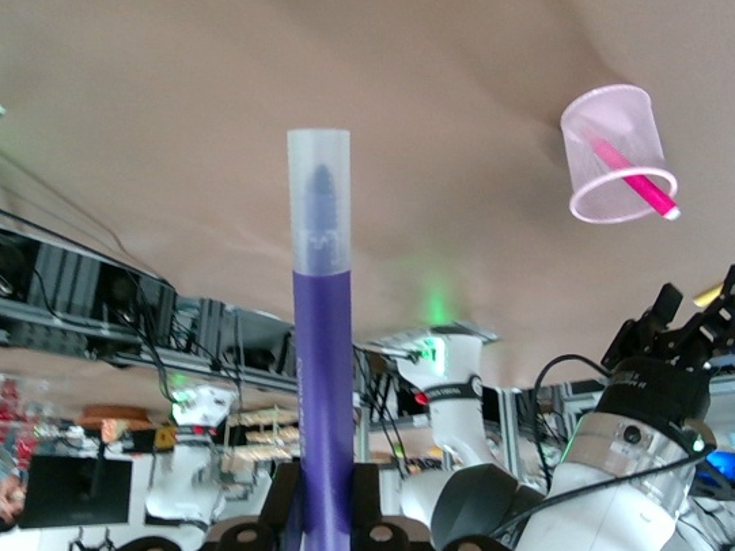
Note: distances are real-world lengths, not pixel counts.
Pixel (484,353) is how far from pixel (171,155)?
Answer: About 101.9 centimeters apart.
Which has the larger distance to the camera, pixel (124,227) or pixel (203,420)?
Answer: Pixel (203,420), I'd say.
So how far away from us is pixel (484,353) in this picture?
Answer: The camera is 138.2 centimeters from pixel (484,353).
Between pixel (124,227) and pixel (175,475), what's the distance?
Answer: Estimated: 122.3 centimeters.
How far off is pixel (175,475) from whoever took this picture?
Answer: Depth: 166.2 centimeters.
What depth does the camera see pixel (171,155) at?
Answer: Close to 57.1 centimeters.
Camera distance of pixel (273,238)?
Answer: About 75.5 centimeters from the camera.
